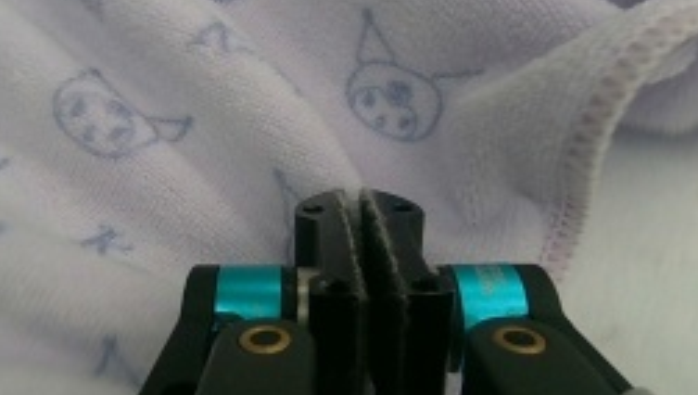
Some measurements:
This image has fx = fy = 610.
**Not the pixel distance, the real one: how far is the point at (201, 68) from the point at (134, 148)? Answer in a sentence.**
Between the point at (201, 68) and the point at (134, 148), the distance is 0.019m.

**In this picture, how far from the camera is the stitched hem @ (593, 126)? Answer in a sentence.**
The z-distance from the camera to the stitched hem @ (593, 126) is 0.090m.

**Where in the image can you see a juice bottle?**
This photo doesn't show any juice bottle.

